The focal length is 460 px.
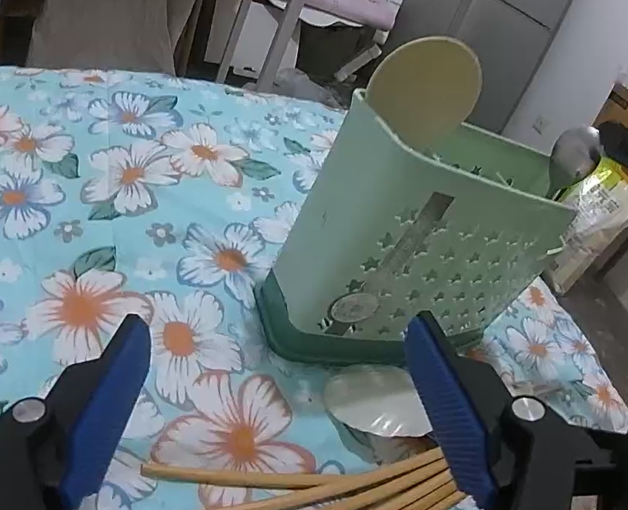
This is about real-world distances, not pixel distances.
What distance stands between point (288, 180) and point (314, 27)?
1.545 meters

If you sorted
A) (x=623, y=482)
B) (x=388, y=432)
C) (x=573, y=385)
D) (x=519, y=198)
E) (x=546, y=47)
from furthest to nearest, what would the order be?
(x=546, y=47) > (x=573, y=385) > (x=388, y=432) > (x=519, y=198) > (x=623, y=482)

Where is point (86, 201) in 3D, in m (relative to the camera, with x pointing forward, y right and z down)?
(0.265, -0.145, -0.032)

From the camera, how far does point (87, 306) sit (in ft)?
0.704

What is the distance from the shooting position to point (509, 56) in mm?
1927

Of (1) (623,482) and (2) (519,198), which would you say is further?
(2) (519,198)

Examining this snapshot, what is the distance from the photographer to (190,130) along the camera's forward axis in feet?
1.148

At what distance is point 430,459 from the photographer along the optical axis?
0.227 meters

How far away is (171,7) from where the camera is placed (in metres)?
1.288

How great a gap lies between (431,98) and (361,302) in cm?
10.7

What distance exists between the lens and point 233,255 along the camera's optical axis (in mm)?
283

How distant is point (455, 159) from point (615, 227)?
1.420m

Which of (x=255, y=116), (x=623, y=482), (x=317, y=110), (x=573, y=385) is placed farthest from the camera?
(x=317, y=110)

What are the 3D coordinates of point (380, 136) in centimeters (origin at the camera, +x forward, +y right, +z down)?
(18.2, 2.8, -4.8)

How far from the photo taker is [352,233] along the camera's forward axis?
20.5cm

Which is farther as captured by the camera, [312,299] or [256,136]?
[256,136]

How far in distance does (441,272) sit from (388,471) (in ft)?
0.348

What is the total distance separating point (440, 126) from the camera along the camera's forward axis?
0.212 meters

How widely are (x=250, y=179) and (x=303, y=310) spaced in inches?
5.47

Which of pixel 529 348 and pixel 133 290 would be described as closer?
pixel 133 290

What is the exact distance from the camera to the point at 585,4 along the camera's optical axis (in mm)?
1769

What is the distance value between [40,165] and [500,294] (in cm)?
32.2

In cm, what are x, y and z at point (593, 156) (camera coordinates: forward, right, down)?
(27.5, 20.1, -6.4)
